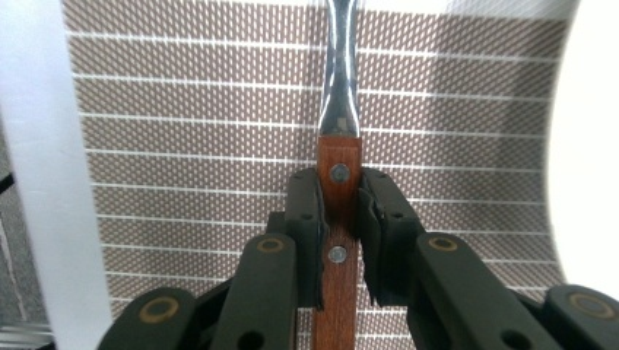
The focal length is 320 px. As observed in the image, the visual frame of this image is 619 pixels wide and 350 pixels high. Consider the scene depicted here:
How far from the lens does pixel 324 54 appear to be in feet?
0.327

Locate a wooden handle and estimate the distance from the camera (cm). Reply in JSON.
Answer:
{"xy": [339, 164], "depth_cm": 8.9}

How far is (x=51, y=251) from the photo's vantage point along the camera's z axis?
131mm

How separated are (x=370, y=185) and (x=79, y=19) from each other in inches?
4.16

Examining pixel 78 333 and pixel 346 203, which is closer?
pixel 346 203

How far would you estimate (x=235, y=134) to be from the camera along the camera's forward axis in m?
0.114

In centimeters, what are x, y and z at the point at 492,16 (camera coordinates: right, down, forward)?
(5.9, -5.1, 10.1)

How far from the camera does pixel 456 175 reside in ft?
0.385

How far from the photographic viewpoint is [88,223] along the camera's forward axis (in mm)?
126

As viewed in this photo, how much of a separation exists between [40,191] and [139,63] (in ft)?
0.219

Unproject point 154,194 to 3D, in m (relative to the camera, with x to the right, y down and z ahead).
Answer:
(-0.060, 0.008, 0.122)

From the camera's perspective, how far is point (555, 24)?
102 mm

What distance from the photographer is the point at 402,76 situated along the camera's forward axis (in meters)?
0.106

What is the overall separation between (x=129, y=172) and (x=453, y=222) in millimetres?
126

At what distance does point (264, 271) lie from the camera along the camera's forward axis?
0.061m

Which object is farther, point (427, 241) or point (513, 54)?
point (513, 54)

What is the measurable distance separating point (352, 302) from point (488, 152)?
72mm

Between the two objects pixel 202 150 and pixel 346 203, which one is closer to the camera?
pixel 346 203
